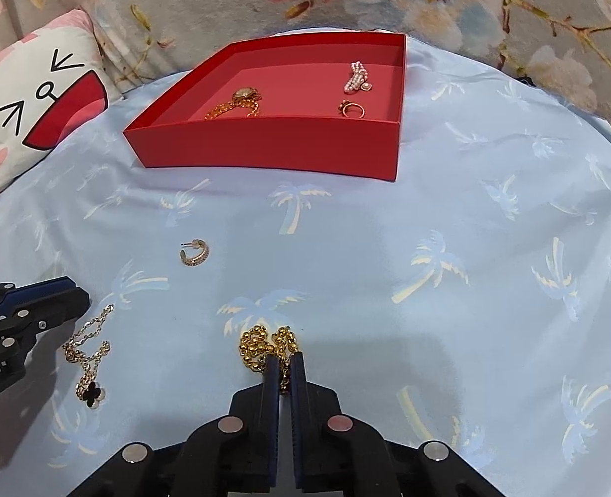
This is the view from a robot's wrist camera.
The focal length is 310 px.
Which one's nearer, the red tray at (274, 145) or pixel (380, 113)?
=> the red tray at (274, 145)
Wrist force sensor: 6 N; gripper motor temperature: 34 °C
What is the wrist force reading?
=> The wrist force sensor reads 6 N.
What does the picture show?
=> A black gripper is at a gold chain on a blue cloth, with other jewelry and an open red box nearby.
What is the depth value of pixel (353, 138) (m)?
=> roughly 0.191 m
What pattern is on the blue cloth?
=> Palm trees
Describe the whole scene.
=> A black gripper is holding or touching a gold chain on a light blue cloth, with an earring and a chain with a black clover-shaped pendant lying nearby. Behind them is an open red box with a few pieces of jewelry inside. A cushion with a cartoon face is at the upper left, and floral fabric runs along the back.
